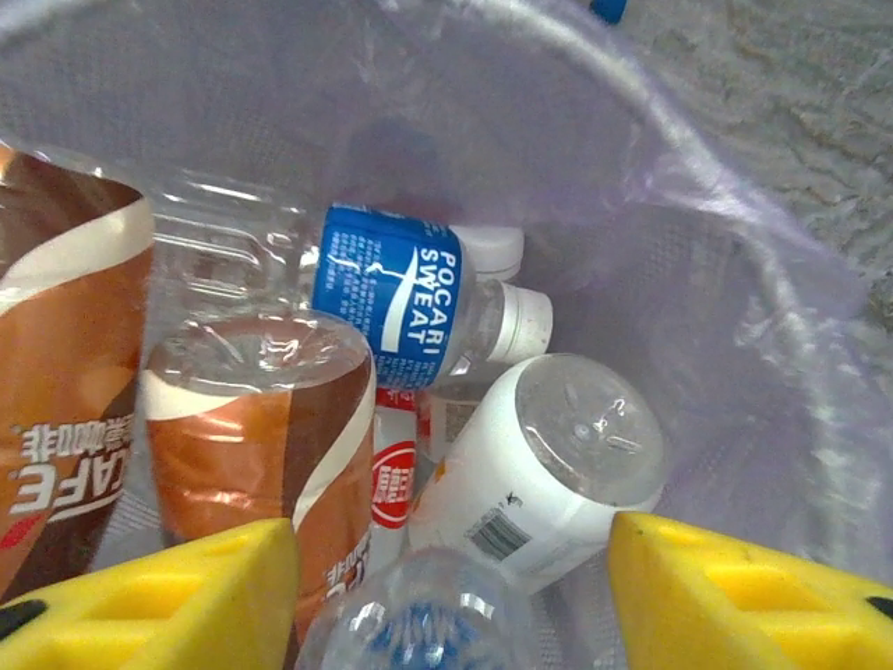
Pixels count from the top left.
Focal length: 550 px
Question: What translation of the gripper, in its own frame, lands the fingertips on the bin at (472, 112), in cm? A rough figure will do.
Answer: Travel 1 cm to the right, 6 cm up and 9 cm forward.

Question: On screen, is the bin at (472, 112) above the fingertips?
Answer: Yes.

